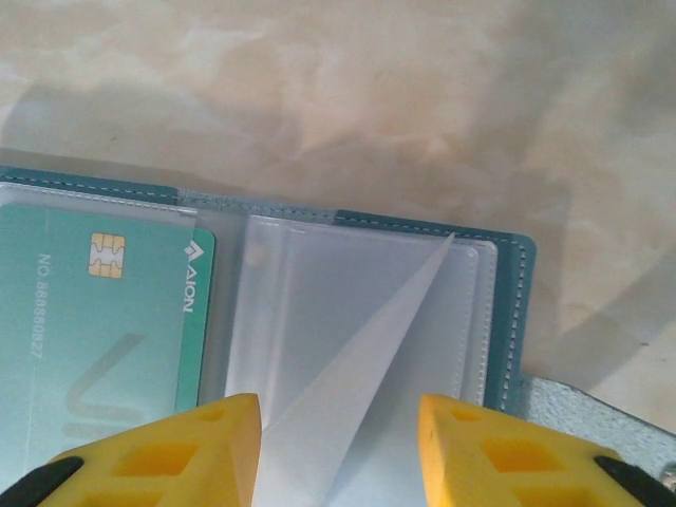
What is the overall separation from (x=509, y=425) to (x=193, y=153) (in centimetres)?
10.2

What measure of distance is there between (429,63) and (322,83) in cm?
3.2

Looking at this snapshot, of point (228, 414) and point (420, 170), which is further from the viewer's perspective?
point (420, 170)

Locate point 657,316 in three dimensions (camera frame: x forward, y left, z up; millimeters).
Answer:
(128, -100, -18)

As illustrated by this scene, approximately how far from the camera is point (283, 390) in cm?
11.9

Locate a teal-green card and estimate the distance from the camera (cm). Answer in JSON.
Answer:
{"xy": [95, 349], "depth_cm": 10.8}

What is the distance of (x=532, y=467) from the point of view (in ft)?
0.233

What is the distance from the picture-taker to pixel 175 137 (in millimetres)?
116

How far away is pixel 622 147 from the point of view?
125 millimetres

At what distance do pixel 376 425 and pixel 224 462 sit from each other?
0.066 m

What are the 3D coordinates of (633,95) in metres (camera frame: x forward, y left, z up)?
(0.124, -0.089, 0.049)

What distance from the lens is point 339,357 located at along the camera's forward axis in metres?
0.120

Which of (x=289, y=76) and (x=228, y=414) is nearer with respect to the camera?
(x=228, y=414)

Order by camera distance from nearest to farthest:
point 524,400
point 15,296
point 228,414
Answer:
1. point 228,414
2. point 15,296
3. point 524,400

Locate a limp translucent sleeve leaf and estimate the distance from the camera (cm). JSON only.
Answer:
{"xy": [370, 359], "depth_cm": 12.1}

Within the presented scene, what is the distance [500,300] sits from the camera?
124 mm

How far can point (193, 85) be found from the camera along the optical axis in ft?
0.379

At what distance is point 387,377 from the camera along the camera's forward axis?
0.401ft

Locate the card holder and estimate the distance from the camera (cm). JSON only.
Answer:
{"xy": [515, 317], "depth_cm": 12.5}
